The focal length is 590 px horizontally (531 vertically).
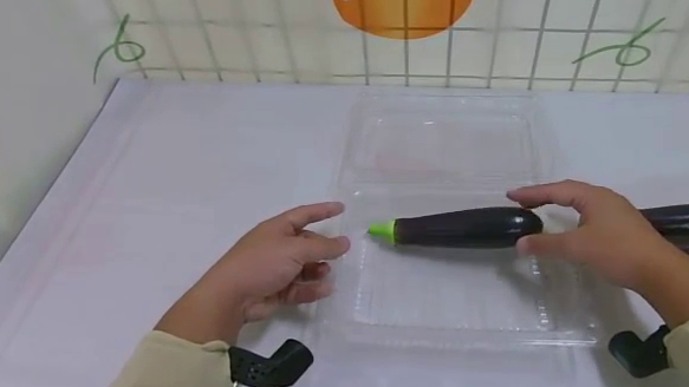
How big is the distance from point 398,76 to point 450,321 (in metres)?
0.36

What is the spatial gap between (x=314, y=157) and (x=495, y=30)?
0.866 ft

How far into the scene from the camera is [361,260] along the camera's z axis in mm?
574

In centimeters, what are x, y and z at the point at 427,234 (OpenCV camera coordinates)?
(8.1, 4.3, 57.1)

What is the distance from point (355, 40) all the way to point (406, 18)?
7.4cm

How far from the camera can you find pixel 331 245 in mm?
504

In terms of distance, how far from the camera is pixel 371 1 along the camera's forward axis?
2.078 feet

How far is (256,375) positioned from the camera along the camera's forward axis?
437 millimetres

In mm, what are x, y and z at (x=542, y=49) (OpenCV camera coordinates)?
(233, -187, 658)

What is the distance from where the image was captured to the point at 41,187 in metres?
0.70

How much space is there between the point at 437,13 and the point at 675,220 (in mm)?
341

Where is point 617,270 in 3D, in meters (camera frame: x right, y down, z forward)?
(0.206, 0.064, 0.441)

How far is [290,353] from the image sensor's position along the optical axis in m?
0.45

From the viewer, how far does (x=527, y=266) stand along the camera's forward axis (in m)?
0.56

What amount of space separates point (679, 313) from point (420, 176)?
0.29 metres

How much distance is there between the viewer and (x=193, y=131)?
736 mm

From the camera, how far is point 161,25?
28.39 inches
